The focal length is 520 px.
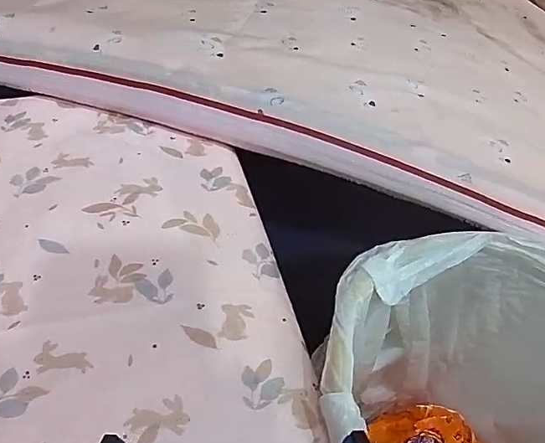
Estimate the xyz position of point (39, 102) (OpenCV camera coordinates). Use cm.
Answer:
(-18.4, -10.2, 38.0)

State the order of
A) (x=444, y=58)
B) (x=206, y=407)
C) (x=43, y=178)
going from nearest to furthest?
(x=206, y=407) → (x=43, y=178) → (x=444, y=58)

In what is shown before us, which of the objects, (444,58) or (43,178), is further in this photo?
(444,58)

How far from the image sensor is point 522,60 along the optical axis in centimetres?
60.8

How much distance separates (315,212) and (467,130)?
0.491 ft

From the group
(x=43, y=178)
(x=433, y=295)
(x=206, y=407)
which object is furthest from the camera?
(x=433, y=295)

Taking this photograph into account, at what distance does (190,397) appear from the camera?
0.751ft

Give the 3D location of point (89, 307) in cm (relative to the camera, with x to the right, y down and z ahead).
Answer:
(-9.6, 4.3, 25.5)

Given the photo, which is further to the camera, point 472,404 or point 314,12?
point 314,12

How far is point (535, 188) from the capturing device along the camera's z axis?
370 mm

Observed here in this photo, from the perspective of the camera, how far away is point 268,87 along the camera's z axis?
0.375 meters

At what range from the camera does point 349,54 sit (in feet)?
1.533

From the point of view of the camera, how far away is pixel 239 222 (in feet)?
1.060

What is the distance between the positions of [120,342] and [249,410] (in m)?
0.073

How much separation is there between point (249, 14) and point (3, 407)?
425 millimetres

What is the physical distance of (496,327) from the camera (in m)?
0.378

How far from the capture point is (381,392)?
419 millimetres

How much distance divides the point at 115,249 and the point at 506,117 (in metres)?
0.381

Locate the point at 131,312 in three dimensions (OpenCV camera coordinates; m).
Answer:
(-0.073, 0.046, 0.257)

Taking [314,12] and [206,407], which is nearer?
[206,407]

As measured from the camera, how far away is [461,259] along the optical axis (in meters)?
0.313

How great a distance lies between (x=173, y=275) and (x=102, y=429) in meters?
0.096

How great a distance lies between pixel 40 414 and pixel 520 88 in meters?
0.565
